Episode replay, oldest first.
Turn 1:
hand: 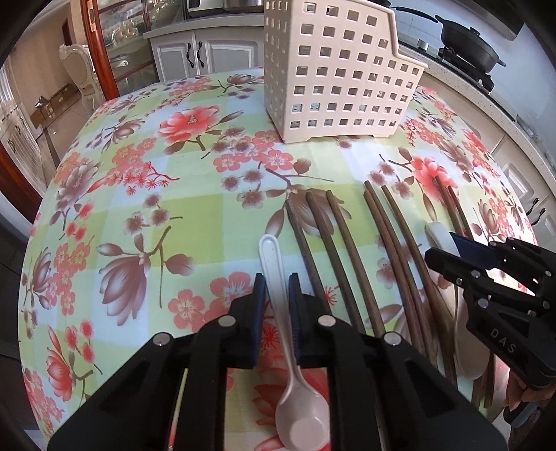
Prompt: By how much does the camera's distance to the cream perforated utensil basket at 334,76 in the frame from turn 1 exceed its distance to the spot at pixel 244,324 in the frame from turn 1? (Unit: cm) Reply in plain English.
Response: How much farther the cream perforated utensil basket at 334,76 in the frame from turn 1 is than the spot at pixel 244,324 in the frame from turn 1 from the camera: 5.8 cm.

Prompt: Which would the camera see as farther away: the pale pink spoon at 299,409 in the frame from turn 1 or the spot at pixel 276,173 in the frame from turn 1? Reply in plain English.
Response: Of the two, the pale pink spoon at 299,409 in the frame from turn 1 and the spot at pixel 276,173 in the frame from turn 1, the farther is the spot at pixel 276,173 in the frame from turn 1.

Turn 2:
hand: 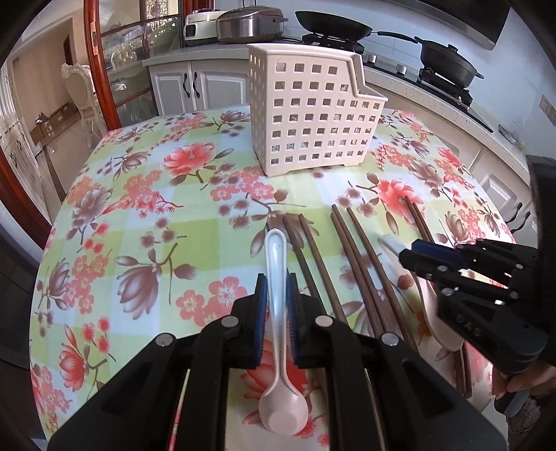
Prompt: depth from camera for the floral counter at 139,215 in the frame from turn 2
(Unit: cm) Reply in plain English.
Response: The estimated depth of the floral counter at 139,215 in the frame from turn 2 from the camera is 21.1 cm.

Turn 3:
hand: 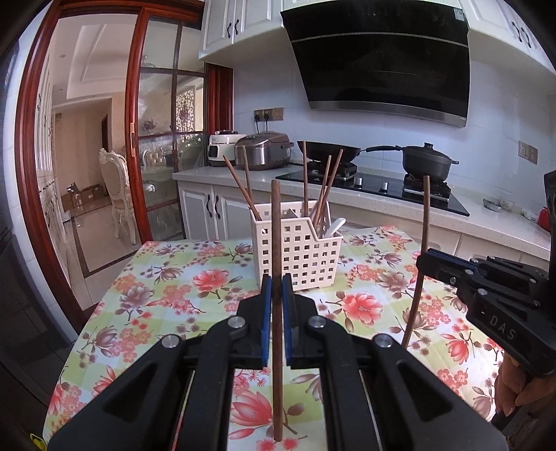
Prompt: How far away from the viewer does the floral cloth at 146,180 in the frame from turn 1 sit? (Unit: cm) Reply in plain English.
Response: Relative to the camera, the floral cloth at 146,180 in the frame from turn 1 sits at a depth of 17.1 cm.

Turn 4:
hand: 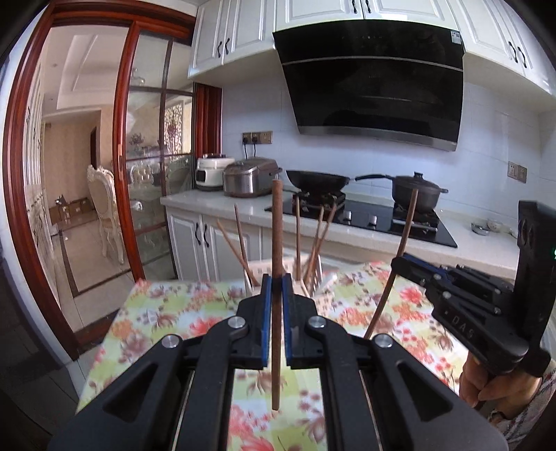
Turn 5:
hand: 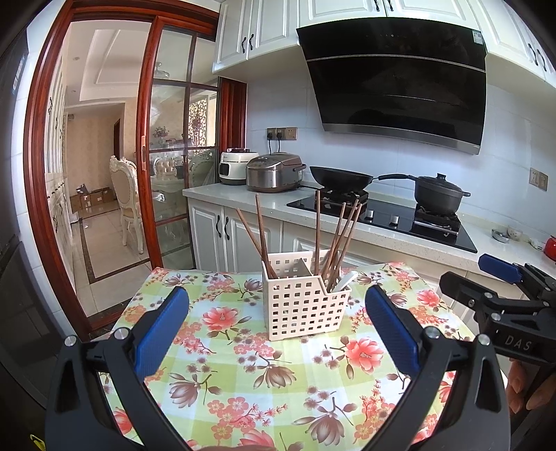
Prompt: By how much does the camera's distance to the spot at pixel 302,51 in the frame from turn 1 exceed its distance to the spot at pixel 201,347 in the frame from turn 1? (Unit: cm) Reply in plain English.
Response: Along the optical axis, the spot at pixel 302,51 in the frame from turn 1 is offset behind the spot at pixel 201,347 in the frame from turn 1 by 5.4 cm.

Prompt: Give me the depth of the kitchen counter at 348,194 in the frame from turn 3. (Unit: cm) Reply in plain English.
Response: The kitchen counter at 348,194 in the frame from turn 3 lies at roughly 68.4 cm from the camera.

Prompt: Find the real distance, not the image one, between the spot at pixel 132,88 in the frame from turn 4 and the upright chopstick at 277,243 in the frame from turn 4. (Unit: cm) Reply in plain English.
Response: The estimated distance from the upright chopstick at 277,243 in the frame from turn 4 to the spot at pixel 132,88 in the frame from turn 4 is 156.3 cm.

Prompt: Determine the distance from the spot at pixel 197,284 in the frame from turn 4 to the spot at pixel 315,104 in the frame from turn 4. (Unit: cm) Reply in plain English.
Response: A string stretched from the spot at pixel 197,284 in the frame from turn 4 to the spot at pixel 315,104 in the frame from turn 4 would measure 102.2 cm.

